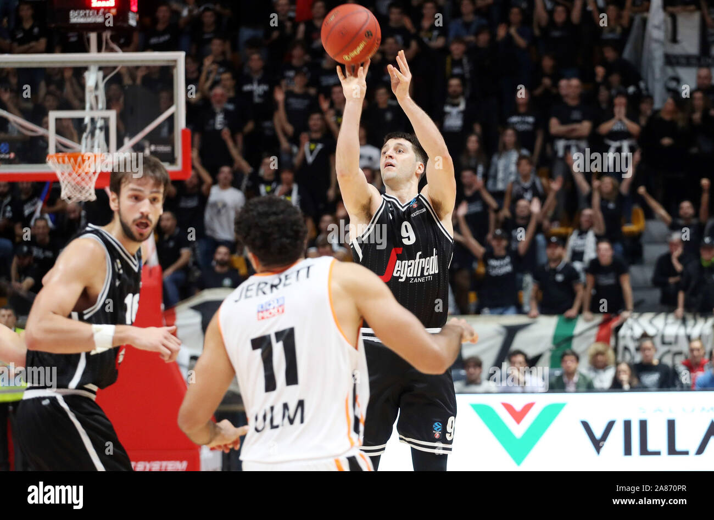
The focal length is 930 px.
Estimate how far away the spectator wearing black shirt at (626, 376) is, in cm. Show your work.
Opposite edges: (609, 387), (642, 387)
True size ≈ 30.9 cm
Size in pixels = 642 - 609 = 33 px
Depth = focal length · true size / size in pixels = 930 · 30.9 / 33 = 870.8 cm
